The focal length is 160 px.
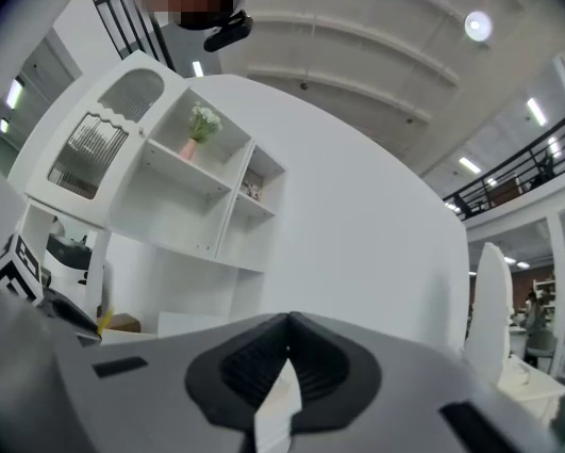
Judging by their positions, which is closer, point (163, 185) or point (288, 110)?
point (163, 185)

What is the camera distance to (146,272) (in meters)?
0.66

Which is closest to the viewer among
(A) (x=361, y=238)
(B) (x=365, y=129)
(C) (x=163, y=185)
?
(C) (x=163, y=185)

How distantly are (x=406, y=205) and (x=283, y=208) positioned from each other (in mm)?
1138

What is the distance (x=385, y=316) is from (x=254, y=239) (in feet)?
3.42

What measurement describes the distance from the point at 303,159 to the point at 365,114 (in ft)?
14.91

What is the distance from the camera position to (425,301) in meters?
0.96

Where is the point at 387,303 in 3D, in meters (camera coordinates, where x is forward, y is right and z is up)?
(0.944, 0.745, -0.545)

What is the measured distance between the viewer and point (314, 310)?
0.90 meters

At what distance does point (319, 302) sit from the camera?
0.92 metres

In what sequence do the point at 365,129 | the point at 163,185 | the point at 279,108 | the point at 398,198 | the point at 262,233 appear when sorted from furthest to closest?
the point at 365,129
the point at 279,108
the point at 398,198
the point at 262,233
the point at 163,185

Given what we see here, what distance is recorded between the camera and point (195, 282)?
818mm

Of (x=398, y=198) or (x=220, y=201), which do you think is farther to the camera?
(x=398, y=198)

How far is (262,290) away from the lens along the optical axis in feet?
2.57

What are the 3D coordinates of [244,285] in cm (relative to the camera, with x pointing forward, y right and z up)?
(89.0, -22.4, -33.9)

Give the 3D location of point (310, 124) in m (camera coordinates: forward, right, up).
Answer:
(1.422, 0.264, 1.011)

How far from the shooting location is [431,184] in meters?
4.61

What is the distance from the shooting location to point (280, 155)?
4.032 ft

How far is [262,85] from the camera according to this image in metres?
1.62

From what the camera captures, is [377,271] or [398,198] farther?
[398,198]

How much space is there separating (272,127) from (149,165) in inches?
43.42

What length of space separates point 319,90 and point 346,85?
2.451 ft

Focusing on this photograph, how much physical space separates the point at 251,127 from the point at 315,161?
653mm
